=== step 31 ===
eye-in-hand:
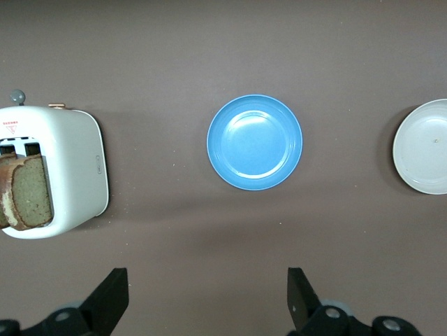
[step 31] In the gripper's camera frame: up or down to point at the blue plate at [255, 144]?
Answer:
up
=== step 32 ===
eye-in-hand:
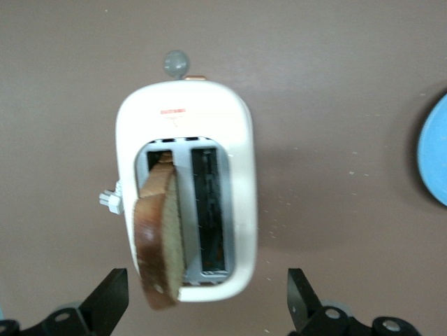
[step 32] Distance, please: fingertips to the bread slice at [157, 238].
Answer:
roughly 4.3cm
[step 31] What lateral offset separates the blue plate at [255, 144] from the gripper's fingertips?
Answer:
right: 7.2cm
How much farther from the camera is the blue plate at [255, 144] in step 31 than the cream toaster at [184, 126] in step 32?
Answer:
34.2cm
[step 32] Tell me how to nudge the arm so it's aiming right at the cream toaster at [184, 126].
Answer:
left: 2.6cm, up: 9.4cm
